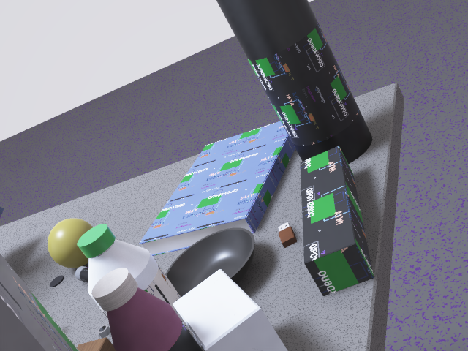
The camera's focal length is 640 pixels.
Q: Out of the bowl at column 213, row 258 and the ball at column 67, row 243, which one is the farther away?
A: ball
Q: Out of the box at column 333, row 224 and the book at column 223, row 189, which one is the farther away?
A: book
Q: Out of the spot at pixel column 123, row 257 and the spot at pixel column 66, row 121, which one is the farther away?
A: spot at pixel column 66, row 121
